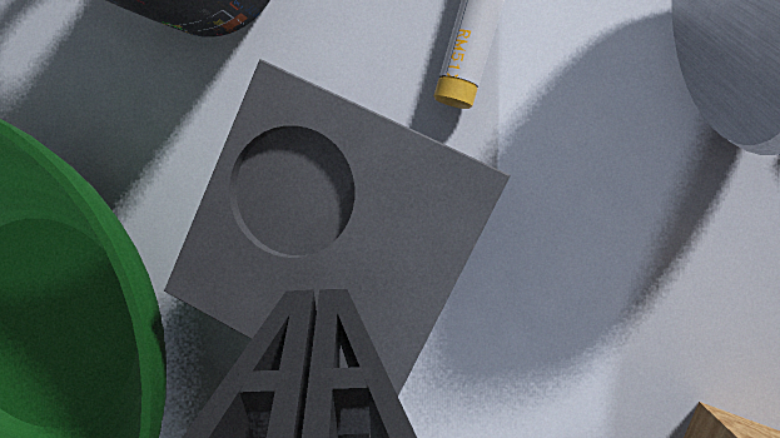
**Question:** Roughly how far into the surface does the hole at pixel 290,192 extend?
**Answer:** 0.2 inches

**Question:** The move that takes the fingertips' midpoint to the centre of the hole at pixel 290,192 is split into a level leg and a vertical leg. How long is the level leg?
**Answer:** 1.2 inches

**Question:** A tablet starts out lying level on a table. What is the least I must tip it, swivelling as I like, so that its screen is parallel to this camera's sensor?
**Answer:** 10 degrees

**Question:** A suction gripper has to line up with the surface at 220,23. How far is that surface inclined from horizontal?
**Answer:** 85 degrees

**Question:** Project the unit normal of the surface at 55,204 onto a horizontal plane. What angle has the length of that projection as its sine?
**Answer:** 42 degrees

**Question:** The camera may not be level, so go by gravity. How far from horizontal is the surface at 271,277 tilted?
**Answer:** 0 degrees

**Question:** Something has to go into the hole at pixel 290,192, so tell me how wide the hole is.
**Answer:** 1.5 inches

